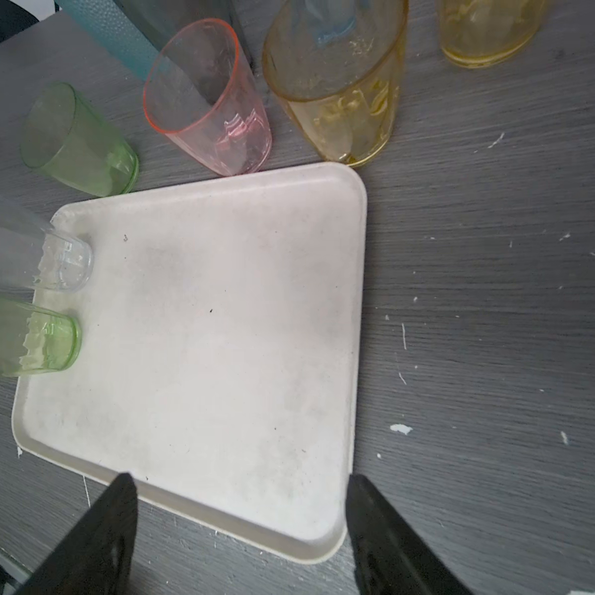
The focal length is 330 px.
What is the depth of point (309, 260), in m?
0.27
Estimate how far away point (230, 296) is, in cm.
29.4
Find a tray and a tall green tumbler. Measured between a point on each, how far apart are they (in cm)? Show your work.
Tray: pixel (204, 395), depth ~ 28.9 cm
Tall green tumbler: pixel (75, 147), depth ~ 30.7 cm
Difference in the image plane ~ 24.0 cm
Depth difference = 30.7 - 28.9 = 1.8 cm
Straight-line distance = sqrt(difference in the image plane**2 + depth difference**2) = sqrt(24.0**2 + 1.8**2) = 24.1 cm
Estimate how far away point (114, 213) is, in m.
0.38
